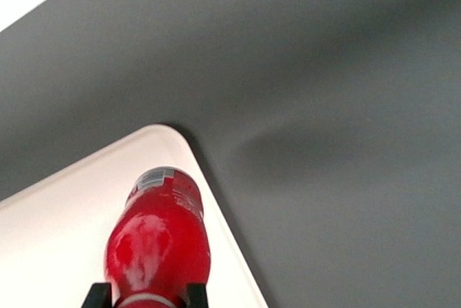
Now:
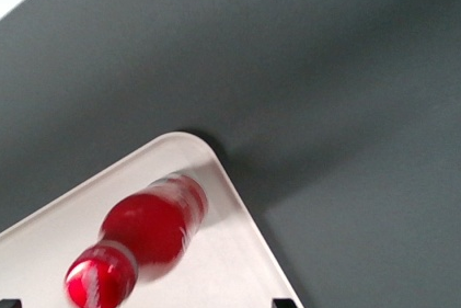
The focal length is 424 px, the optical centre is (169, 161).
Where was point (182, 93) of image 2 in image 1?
[166, 93]
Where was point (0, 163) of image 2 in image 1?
[12, 140]
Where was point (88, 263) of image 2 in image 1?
moved
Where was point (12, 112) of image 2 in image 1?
[24, 98]
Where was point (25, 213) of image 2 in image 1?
[30, 183]
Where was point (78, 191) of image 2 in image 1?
[75, 168]
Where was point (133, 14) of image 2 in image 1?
[130, 23]
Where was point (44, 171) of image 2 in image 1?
[48, 149]
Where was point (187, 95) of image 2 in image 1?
[171, 95]
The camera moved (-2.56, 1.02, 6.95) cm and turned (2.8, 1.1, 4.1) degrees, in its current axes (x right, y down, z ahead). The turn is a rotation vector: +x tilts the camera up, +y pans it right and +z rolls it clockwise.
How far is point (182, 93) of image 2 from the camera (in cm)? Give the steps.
Same point in image 1: (166, 93)
Lens distortion: small
Corrected for the turn = (166, 93) rotated by (-2.8, -1.1, -4.1) degrees = (154, 115)
Parallax in x = 154 − 182 = -28 px
Pixels from centre = 154 − 169 = -15 px
Depth = (focal length × move right − pixels from centre × move ahead) / parallax = (424 × (-2.56) − (-15) × 6.95) / (-28) = (-1085.44 − (-104.25)) / (-28) = -981.19 / (-28) = 35.0 cm
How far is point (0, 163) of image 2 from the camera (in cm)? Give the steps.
Same point in image 1: (12, 140)
Lens distortion: small
Corrected for the turn = (12, 140) rotated by (-2.8, -1.1, -4.1) degrees = (2, 172)
Parallax in y = 172 − 163 = 9 px, too small to triangulate
Depth ≈ 38.7 cm
